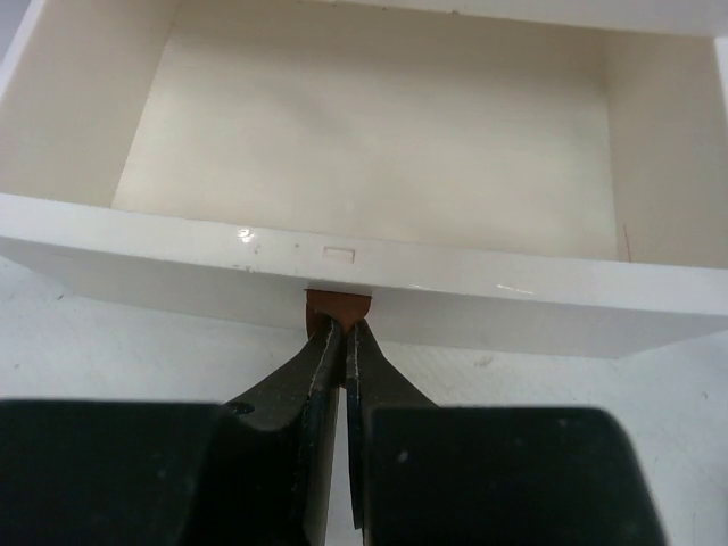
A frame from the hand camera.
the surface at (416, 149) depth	21 cm.
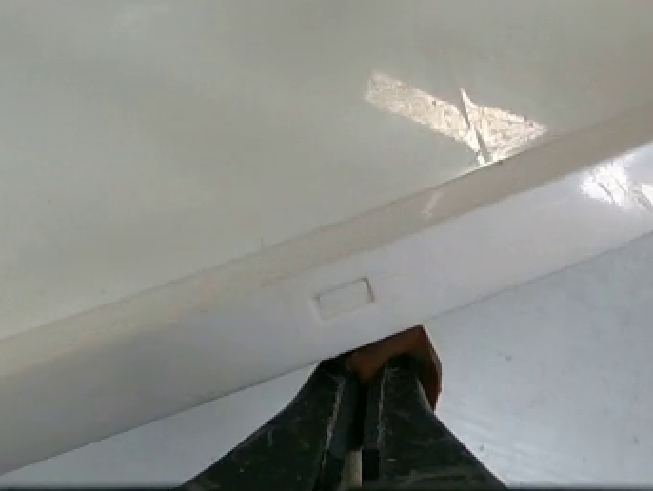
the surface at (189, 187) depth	23 cm.
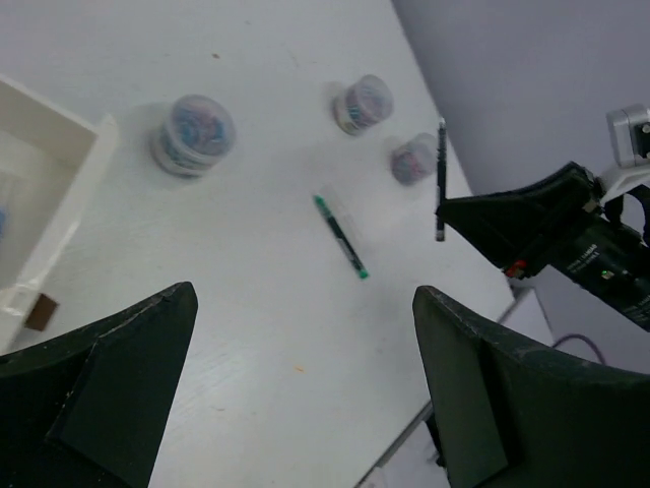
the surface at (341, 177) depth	51 cm.
